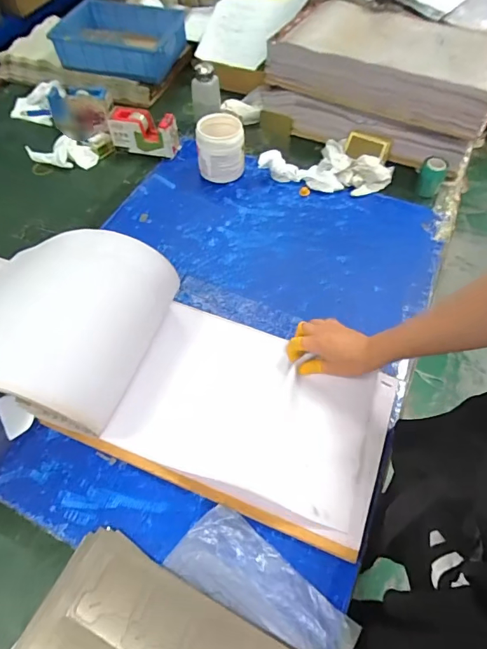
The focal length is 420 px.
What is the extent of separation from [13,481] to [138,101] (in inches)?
35.33

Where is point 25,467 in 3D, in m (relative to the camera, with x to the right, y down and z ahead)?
(-0.295, 0.193, 0.572)

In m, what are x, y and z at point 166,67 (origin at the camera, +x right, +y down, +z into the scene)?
(-0.180, -0.603, 0.995)

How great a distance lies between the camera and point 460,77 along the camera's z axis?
811 mm

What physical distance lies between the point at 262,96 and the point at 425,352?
0.731m

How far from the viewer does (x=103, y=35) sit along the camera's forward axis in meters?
1.054

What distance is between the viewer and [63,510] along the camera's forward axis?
21.64 inches

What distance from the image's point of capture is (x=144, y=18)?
102.5cm

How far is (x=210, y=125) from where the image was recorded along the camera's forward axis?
86.4 centimetres

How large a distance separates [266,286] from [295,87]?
486mm

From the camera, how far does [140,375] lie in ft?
2.089

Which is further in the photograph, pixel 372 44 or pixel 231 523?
pixel 372 44

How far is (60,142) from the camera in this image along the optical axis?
0.895m

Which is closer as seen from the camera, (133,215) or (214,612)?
(214,612)

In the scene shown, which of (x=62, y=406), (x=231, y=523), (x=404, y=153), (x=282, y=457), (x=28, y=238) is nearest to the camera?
(x=62, y=406)

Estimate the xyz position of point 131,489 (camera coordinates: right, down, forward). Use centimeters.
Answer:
(-14.9, 21.9, 56.2)

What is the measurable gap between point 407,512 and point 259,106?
3.025 ft

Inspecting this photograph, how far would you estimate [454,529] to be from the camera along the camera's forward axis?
35.8cm

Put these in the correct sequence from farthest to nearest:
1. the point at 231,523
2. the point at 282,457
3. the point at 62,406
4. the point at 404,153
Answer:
1. the point at 404,153
2. the point at 282,457
3. the point at 231,523
4. the point at 62,406

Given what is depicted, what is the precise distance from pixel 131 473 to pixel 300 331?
1.020 ft

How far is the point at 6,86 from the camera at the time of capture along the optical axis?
3.561 feet

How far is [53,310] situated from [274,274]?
0.375 m
